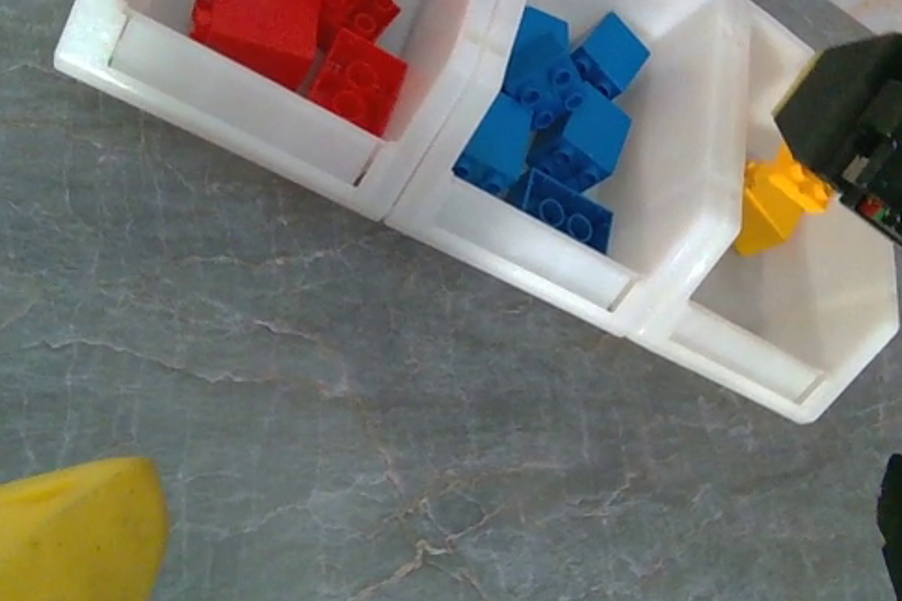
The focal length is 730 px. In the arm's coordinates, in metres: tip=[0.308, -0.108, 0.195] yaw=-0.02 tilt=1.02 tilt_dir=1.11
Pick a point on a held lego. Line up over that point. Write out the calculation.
Held lego: at (778, 198)
Spot straight below the gripper: (196, 532)
Error right in the image ≈ 0.269 m
Error up in the image ≈ 0.171 m
Image right, in the arm's axes = (cos(yaw), sin(yaw)) = (cos(-0.02), sin(-0.02)) = (1.000, -0.020)
Image up, in the arm's axes = (-sin(yaw), cos(yaw)) = (0.020, 1.000)
Move = error right × image right + error up × image up = 0.269 × (1.000, -0.020) + 0.171 × (0.020, 1.000) = (0.272, 0.166) m
New position = tip + move = (0.308, -0.108) + (0.272, 0.166) = (0.580, 0.058) m
Length of the move = √(0.272² + 0.166²) = 0.319 m
Lined up to begin with (within 0.02 m)? 0.319 ≥ 0.02, so no
